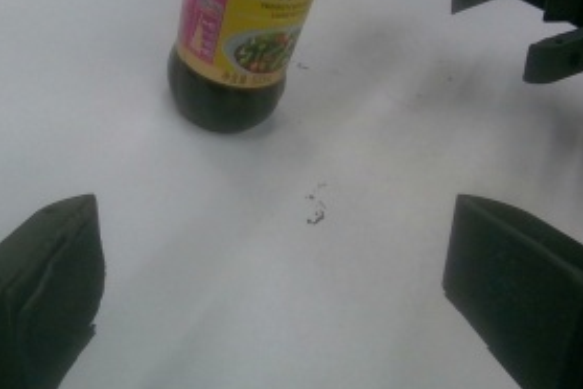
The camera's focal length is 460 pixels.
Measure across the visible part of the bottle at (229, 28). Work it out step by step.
Actual size ≈ 5.6 cm
Opposite edges: (181, 19), (296, 41)
Size in the image = sqrt((296 - 181)^2 + (41 - 19)^2) = 117 px
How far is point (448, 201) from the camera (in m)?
0.263
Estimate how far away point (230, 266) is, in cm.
20.5
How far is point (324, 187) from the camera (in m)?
0.249
